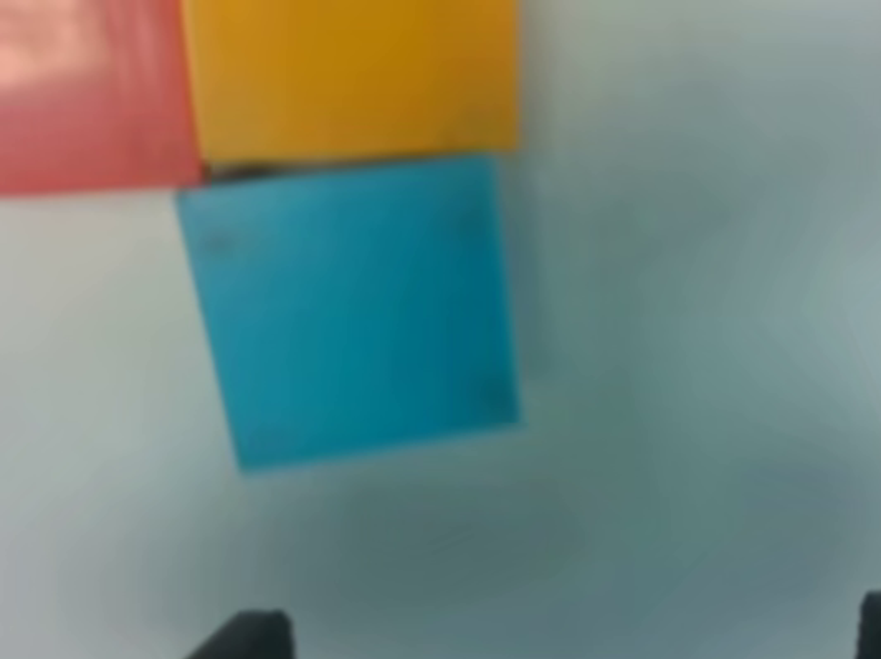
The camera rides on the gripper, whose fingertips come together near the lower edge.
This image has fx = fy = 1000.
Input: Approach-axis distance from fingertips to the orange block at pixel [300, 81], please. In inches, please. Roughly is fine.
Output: 1
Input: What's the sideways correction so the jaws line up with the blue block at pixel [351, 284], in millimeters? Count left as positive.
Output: +25
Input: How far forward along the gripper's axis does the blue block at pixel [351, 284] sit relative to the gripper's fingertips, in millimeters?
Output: 26
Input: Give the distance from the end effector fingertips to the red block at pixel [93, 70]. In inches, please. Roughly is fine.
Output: 3
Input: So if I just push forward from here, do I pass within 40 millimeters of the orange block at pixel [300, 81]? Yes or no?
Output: no
